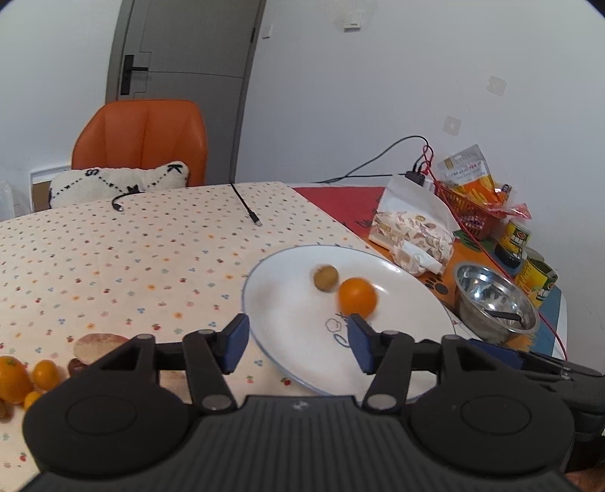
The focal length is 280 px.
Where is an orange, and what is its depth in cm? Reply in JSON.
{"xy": [358, 296], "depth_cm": 25.9}
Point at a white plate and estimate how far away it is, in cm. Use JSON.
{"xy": [297, 325], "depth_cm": 25.8}
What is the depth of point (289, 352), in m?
0.23
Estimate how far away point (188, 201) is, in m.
0.46
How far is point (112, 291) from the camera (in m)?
0.24
